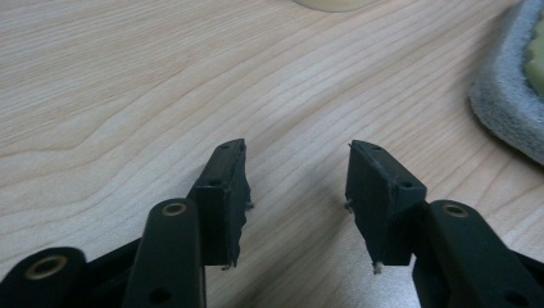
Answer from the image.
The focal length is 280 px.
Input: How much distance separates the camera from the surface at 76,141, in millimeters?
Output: 117
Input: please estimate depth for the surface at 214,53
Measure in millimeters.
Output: 146
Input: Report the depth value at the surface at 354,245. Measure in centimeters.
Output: 10.4
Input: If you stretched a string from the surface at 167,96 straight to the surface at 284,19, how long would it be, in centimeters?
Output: 8.2
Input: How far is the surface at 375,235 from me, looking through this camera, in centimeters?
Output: 7.6
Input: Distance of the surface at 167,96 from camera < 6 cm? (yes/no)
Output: no
